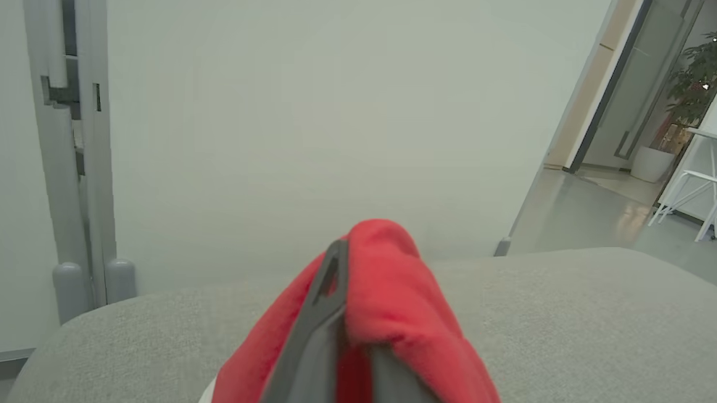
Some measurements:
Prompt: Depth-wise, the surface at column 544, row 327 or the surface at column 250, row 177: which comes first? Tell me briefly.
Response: Closer: the surface at column 544, row 327

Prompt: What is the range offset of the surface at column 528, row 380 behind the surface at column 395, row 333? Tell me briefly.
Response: About 250 millimeters.

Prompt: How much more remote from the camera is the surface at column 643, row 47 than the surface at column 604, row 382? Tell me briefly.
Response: Depth difference is 3323 millimeters.

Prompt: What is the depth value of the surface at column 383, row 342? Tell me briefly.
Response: Approximately 72 millimeters.

